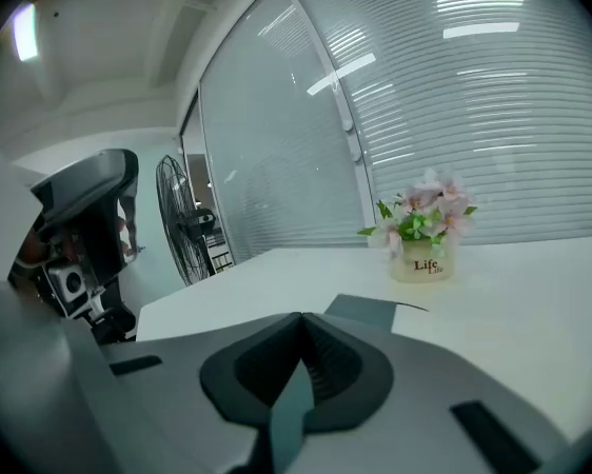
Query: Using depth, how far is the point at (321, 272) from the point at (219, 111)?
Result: The distance of the point at (321, 272) from the point at (219, 111) is about 1.140 m.
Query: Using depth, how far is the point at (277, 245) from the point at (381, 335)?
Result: The distance of the point at (277, 245) from the point at (381, 335) is about 0.754 m.
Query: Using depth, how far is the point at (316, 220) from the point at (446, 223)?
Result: The distance of the point at (316, 220) from the point at (446, 223) is about 0.457 m.
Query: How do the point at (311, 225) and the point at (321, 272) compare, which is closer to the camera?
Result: Of the point at (311, 225) and the point at (321, 272), the shallower in depth is the point at (321, 272).
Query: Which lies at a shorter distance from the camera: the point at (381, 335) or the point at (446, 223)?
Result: Of the point at (381, 335) and the point at (446, 223), the one in front from the camera's view is the point at (381, 335).
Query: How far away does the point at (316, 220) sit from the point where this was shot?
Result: The camera sees the point at (316, 220) at a depth of 0.611 m.
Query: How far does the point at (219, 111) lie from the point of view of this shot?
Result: The distance from the camera to the point at (219, 111) is 0.813 m.
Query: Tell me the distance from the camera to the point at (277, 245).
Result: In camera coordinates, the point at (277, 245) has a depth of 0.807 m.
